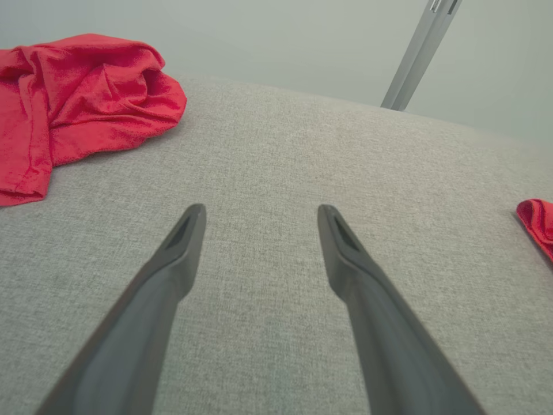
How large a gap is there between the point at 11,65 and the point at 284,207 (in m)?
0.209

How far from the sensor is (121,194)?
0.569 ft

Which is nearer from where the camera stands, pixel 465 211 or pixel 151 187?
pixel 151 187

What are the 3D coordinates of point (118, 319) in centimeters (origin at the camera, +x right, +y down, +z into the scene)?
(-3.6, 2.6, 6.2)

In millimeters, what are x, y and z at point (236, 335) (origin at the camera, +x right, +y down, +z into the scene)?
(-19, 60, 133)

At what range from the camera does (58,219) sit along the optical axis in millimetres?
153

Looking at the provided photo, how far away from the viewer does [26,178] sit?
160mm

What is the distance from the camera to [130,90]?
0.201 metres

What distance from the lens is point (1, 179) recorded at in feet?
0.500

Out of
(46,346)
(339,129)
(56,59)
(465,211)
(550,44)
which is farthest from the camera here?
(550,44)

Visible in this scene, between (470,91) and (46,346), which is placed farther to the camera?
(470,91)

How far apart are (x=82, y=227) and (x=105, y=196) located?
1.02 inches

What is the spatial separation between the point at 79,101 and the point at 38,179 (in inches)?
2.33

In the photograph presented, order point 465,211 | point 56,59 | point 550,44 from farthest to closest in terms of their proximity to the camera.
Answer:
1. point 550,44
2. point 465,211
3. point 56,59

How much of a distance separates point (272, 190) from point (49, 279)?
0.460 feet

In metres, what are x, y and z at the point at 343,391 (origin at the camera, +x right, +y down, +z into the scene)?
(0.029, 0.082, 0.128)

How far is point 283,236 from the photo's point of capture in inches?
6.92

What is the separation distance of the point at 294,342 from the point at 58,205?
157 mm

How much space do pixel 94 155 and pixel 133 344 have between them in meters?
0.180

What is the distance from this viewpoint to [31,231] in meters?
0.144

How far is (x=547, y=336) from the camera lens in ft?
0.546

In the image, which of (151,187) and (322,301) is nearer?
(322,301)

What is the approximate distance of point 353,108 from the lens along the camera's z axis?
349 mm
